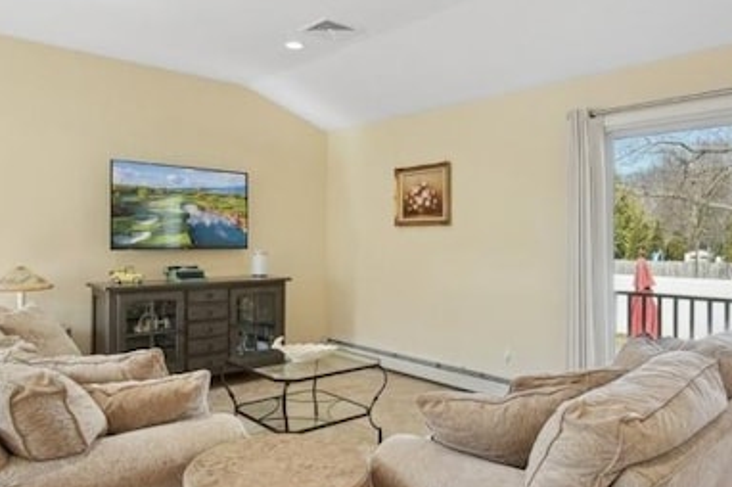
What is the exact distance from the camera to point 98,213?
505 cm

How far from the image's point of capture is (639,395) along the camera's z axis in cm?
160

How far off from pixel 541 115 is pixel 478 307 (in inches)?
65.3

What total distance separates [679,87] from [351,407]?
3.11 meters

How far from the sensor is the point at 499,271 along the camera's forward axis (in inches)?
193

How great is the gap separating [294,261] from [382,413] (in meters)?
2.34

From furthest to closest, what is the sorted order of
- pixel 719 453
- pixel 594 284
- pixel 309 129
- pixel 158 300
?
pixel 309 129, pixel 158 300, pixel 594 284, pixel 719 453

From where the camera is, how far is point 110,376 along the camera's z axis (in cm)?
236

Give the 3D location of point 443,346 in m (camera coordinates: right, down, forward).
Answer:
(0.70, 0.92, 5.36)

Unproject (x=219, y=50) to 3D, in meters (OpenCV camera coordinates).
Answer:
(-1.19, -1.57, 4.87)

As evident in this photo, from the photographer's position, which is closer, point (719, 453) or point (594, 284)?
point (719, 453)

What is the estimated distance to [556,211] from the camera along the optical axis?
4462 millimetres

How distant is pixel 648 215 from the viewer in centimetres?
413

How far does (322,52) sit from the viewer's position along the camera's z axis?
4922 millimetres

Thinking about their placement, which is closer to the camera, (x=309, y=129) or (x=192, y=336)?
(x=192, y=336)

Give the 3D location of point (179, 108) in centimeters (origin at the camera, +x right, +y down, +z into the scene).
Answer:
(-171, -124, 549)

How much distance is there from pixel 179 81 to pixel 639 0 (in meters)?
3.89

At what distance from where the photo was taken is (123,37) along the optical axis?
4558 millimetres

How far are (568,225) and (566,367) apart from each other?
3.39 feet

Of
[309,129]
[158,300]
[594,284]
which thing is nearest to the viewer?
[594,284]

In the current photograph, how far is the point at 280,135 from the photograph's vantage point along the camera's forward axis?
621 centimetres

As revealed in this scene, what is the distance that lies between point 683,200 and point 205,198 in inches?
156

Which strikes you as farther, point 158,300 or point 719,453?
point 158,300
